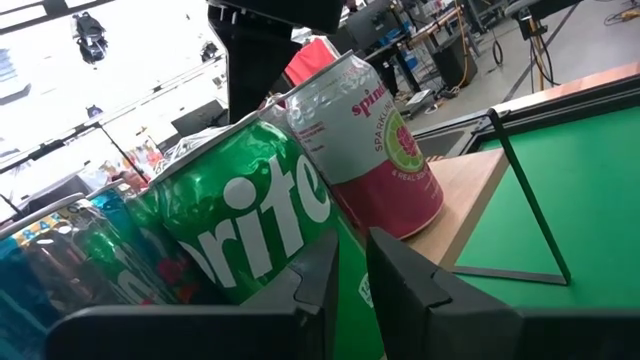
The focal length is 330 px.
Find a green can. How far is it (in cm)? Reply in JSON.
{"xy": [250, 208], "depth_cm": 11.4}
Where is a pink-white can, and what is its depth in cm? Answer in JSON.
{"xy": [345, 121], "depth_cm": 18.8}
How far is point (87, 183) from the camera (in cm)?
329.5
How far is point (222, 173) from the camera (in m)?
0.113
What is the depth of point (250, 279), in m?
0.118
